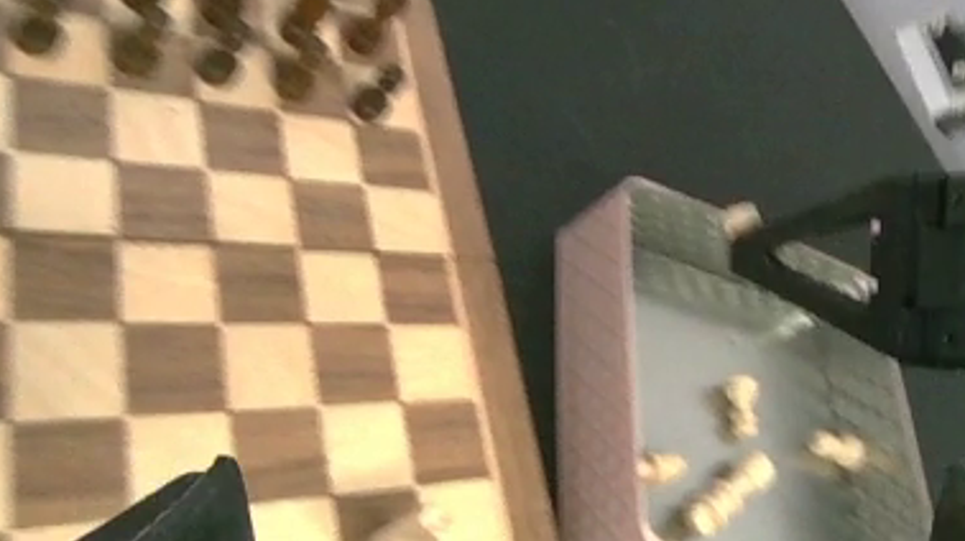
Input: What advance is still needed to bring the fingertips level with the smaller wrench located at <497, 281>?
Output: I don't see a smaller wrench.
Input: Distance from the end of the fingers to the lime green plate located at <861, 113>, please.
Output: I can't find the lime green plate in this picture.
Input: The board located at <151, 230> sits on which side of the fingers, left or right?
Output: Left for the board located at <151, 230>.
